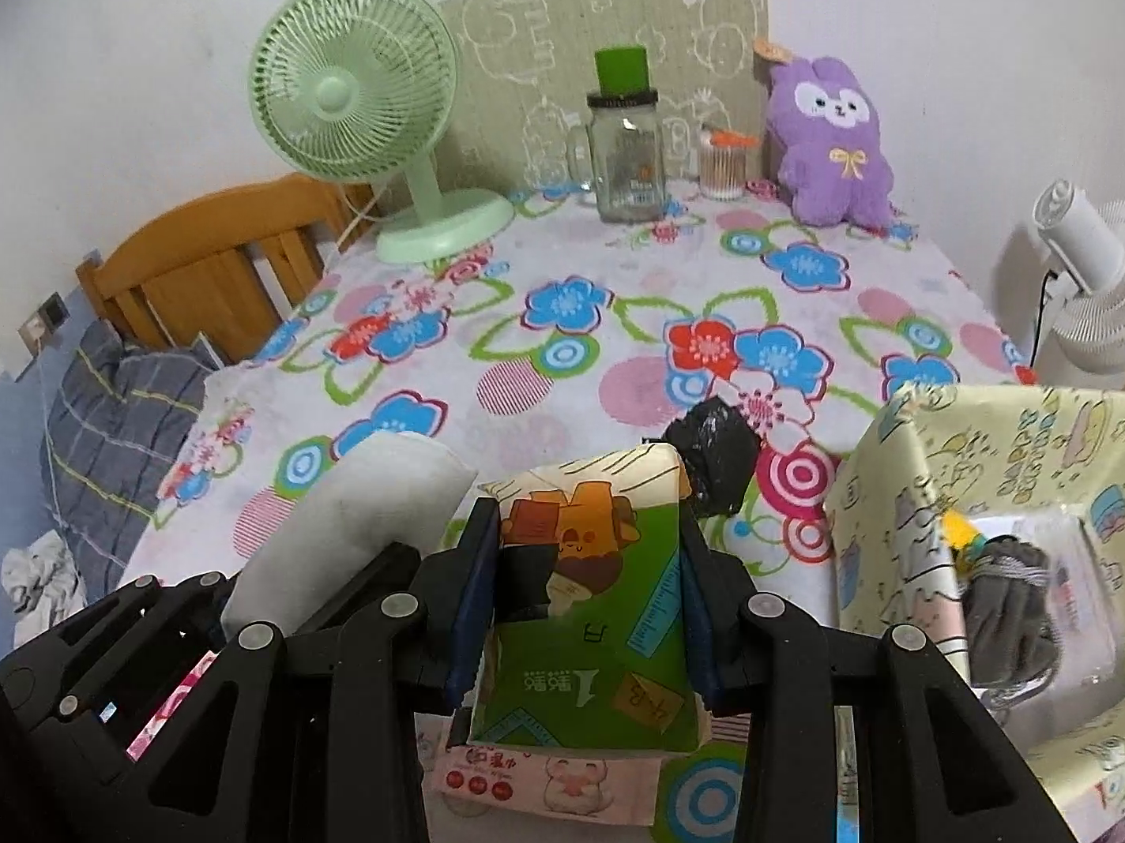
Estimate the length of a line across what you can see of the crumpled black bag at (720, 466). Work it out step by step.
Real size ~ 5.1 cm
Opposite edges: (684, 415), (744, 500)
Apparent size = sqrt((744 - 684)**2 + (500 - 415)**2) = 104 px
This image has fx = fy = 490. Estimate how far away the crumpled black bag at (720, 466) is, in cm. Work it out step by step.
Distance = focal length * real size / apparent size = 490 * 5.1 / 104 = 24.0 cm
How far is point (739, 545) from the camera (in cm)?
22.4
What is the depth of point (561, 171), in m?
0.60
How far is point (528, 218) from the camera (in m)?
0.54
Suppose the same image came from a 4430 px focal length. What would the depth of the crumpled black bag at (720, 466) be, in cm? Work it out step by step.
Distance = focal length * real size / apparent size = 4430 * 5.1 / 104 = 217.2 cm
